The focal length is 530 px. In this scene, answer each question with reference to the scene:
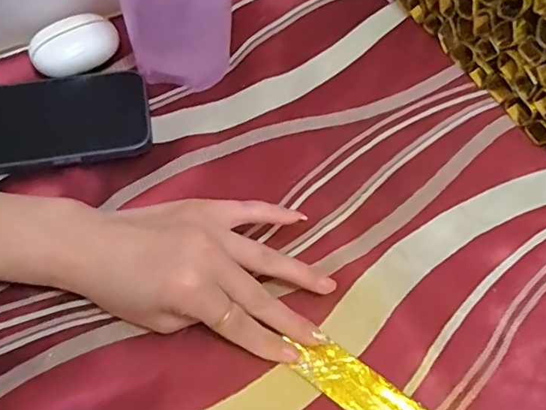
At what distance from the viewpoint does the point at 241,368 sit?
0.297 metres

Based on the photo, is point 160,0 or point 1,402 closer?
point 1,402

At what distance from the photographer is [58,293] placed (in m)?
0.311

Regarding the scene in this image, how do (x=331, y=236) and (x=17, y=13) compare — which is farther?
(x=17, y=13)

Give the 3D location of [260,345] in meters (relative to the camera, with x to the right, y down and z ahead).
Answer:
(-0.007, 0.078, 0.295)

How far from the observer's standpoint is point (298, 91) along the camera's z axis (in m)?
0.403

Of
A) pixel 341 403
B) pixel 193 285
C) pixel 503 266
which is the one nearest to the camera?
pixel 193 285

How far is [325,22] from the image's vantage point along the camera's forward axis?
17.36 inches

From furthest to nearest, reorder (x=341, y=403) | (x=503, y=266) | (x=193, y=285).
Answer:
(x=503, y=266) > (x=341, y=403) > (x=193, y=285)

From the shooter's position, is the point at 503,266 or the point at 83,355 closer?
the point at 83,355

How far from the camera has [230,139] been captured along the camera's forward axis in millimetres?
373

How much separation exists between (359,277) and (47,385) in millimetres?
187

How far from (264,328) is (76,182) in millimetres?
158

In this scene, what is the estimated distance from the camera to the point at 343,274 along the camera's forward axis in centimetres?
32.7

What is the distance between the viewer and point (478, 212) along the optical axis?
359 mm

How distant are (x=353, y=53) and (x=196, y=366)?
273 mm

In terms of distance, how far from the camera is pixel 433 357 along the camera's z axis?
307 mm

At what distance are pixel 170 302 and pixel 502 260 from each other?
21.2 cm

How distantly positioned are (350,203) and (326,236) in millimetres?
30

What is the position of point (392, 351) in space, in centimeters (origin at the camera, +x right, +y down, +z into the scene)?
(6.9, 8.5, 30.8)

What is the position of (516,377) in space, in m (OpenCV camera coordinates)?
(0.138, 0.098, 0.304)

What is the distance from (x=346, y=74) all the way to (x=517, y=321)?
0.217 m

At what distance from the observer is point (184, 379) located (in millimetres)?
289
